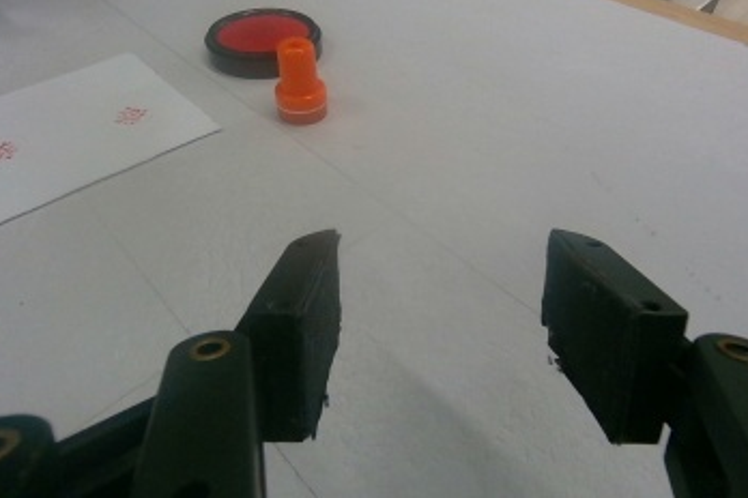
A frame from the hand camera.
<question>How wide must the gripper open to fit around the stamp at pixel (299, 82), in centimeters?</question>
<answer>around 2.1 cm</answer>
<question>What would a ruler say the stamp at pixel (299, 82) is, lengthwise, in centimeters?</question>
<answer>around 4.1 cm</answer>
